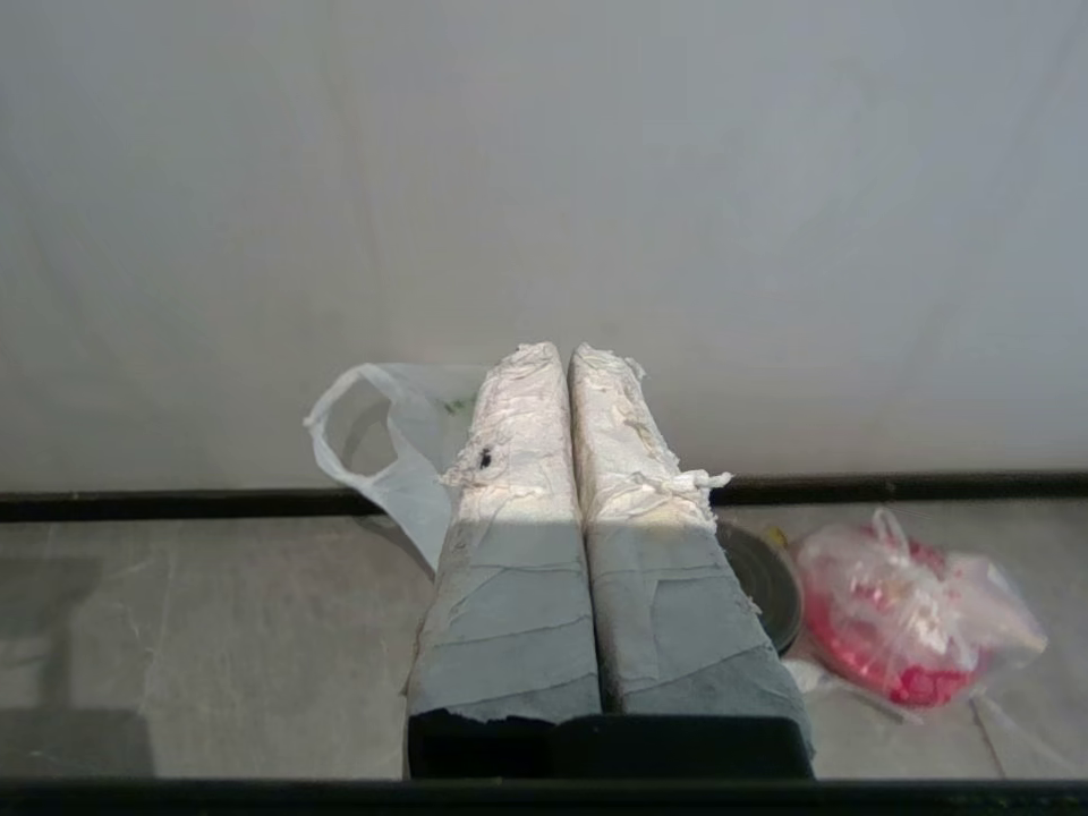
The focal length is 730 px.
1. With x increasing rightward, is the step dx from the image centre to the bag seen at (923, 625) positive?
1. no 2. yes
2.
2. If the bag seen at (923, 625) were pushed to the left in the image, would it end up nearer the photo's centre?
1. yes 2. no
1.
